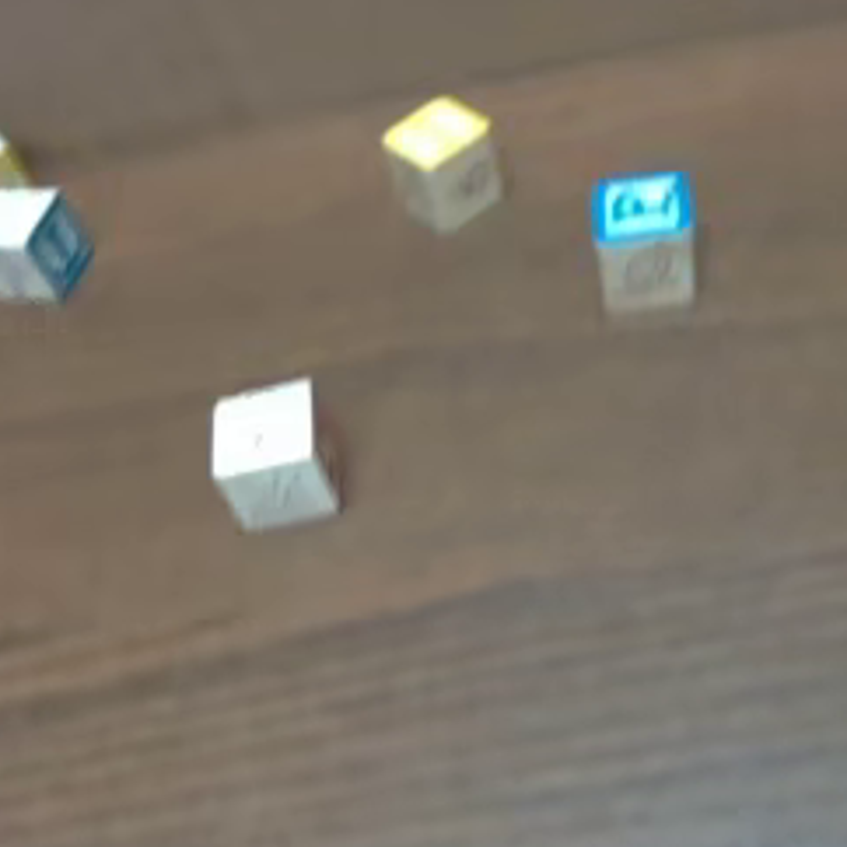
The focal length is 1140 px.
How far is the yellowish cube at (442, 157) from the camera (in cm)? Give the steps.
Actual size ≈ 4.2 cm
Edge pixels: (413, 113), (479, 212)
Size in the image = √((479 − 413)² + (212 − 113)²) = 119 px
Distance = focal length × actual size ÷ size in the image = 1140 × 4.2 ÷ 119 = 40.2 cm
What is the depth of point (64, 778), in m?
0.32
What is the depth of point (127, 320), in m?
0.43
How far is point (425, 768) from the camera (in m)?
0.30
